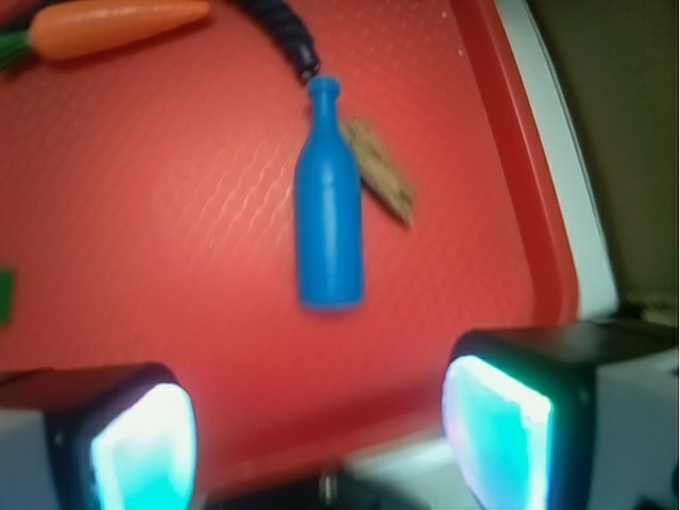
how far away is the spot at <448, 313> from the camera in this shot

Approx. 7.7 inches.

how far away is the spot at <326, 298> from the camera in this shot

Approx. 6.3 inches.

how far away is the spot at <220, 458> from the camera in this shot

Approx. 7.1 inches.

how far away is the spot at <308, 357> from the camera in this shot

Approx. 7.4 inches.

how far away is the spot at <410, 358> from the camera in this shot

Approx. 7.6 inches.

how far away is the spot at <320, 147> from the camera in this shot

Approx. 6.5 inches.

